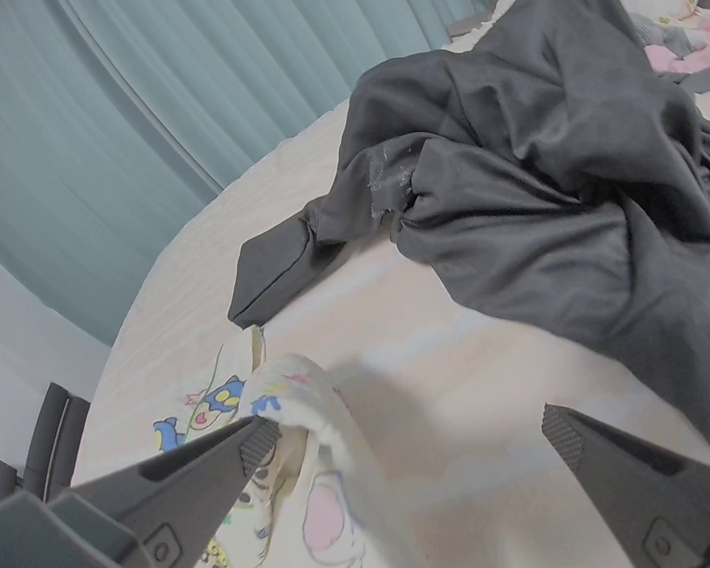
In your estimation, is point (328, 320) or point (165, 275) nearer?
point (328, 320)

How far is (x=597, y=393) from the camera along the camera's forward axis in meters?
0.08

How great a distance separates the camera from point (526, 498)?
0.257 ft

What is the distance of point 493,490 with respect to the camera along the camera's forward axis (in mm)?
88

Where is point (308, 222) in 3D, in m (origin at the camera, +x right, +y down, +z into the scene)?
(-0.035, -0.045, 0.207)

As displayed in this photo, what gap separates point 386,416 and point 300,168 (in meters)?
0.52

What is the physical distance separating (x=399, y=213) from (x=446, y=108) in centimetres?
6.4

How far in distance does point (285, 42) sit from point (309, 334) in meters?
1.27

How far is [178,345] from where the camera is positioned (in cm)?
37.5

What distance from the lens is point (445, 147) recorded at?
0.387 feet

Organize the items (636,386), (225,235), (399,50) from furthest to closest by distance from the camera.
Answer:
1. (399,50)
2. (225,235)
3. (636,386)

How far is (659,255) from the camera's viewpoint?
63mm

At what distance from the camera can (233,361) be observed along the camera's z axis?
0.23m

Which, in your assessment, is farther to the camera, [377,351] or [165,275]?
[165,275]

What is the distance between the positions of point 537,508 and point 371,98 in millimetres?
215

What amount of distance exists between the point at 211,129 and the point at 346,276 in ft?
4.21

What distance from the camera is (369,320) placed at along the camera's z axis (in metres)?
0.18

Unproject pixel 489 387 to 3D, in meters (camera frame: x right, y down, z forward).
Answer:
(0.060, 0.048, 0.112)

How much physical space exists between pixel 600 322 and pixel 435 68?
0.14 m

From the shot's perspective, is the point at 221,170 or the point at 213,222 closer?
the point at 213,222

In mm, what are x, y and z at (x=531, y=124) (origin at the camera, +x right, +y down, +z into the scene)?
(74, -70, 95)

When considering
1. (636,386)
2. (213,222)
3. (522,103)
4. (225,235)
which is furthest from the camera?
(213,222)

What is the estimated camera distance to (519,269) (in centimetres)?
11.4
